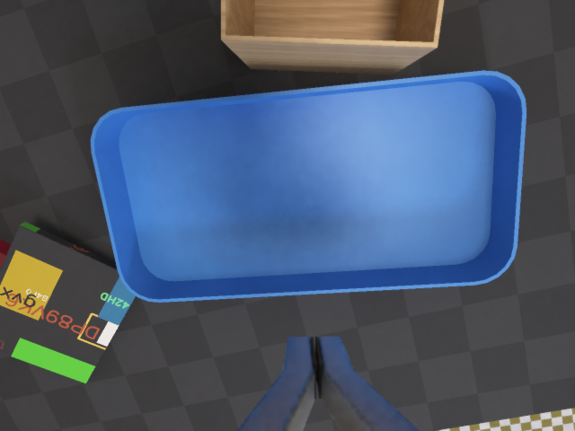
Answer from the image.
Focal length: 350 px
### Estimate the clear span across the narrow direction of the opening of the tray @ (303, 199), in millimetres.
Around 150mm

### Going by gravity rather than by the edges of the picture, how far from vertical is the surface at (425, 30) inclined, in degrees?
Around 0 degrees

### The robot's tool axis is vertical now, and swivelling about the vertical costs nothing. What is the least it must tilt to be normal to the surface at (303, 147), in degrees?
Around 0 degrees

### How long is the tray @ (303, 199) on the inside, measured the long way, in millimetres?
Around 306mm

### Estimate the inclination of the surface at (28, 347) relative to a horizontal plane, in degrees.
Around 10 degrees

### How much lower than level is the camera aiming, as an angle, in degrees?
Around 75 degrees

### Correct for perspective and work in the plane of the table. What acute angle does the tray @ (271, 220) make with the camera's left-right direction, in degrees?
Around 5 degrees

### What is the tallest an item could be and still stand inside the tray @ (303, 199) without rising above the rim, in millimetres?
Around 35mm

